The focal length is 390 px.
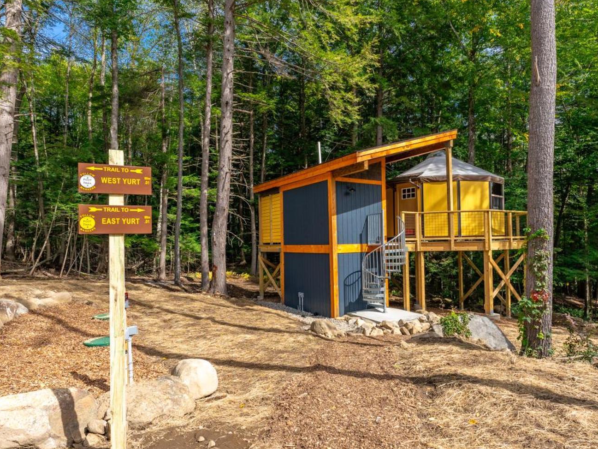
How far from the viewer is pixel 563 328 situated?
370 inches

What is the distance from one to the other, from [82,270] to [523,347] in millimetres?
18317

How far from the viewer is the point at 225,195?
11.9m

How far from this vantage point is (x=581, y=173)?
15150 millimetres

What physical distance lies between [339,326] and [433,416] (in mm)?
4434

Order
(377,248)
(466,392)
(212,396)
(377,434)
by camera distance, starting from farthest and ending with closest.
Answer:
1. (377,248)
2. (212,396)
3. (466,392)
4. (377,434)

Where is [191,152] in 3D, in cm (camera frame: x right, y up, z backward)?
(-595, 400, -2241)

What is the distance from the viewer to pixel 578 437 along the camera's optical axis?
2838 millimetres

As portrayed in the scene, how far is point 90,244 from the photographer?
18.0 metres

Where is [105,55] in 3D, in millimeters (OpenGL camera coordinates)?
(-10049, 8829, -21413)

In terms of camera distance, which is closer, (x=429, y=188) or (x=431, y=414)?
(x=431, y=414)

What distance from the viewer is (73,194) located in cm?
1578

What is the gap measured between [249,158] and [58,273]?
8838 mm

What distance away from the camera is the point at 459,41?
17.1 m

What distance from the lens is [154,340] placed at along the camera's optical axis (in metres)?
6.86

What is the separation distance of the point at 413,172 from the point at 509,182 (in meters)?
5.58

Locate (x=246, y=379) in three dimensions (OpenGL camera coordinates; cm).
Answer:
(-65, -199, -504)

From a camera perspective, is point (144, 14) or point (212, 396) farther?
point (144, 14)

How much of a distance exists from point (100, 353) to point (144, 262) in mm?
15086

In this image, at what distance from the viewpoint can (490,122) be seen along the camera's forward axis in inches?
722

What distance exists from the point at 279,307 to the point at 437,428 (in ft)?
27.3

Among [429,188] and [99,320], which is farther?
[429,188]

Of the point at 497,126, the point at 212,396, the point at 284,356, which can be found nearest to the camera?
the point at 212,396
